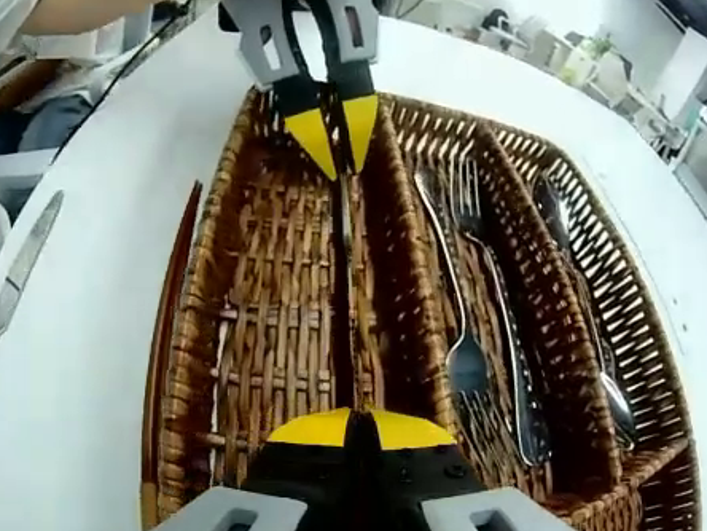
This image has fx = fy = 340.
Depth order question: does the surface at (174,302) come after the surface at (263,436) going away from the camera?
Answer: yes
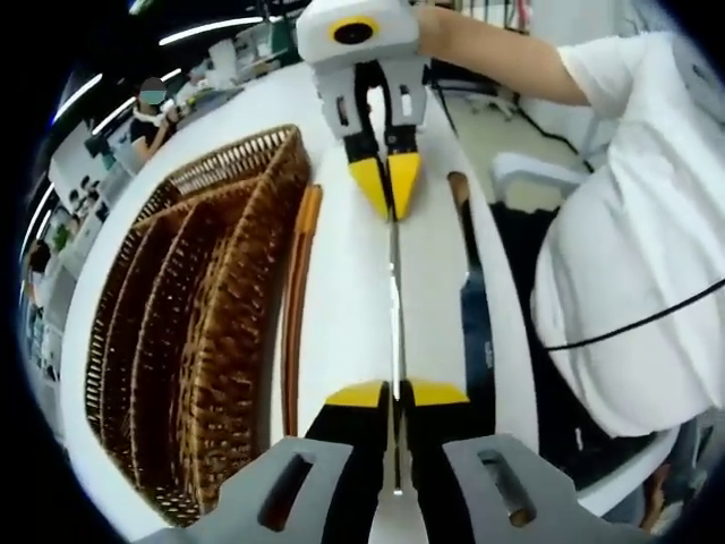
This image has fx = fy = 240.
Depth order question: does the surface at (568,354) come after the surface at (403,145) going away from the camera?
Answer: yes
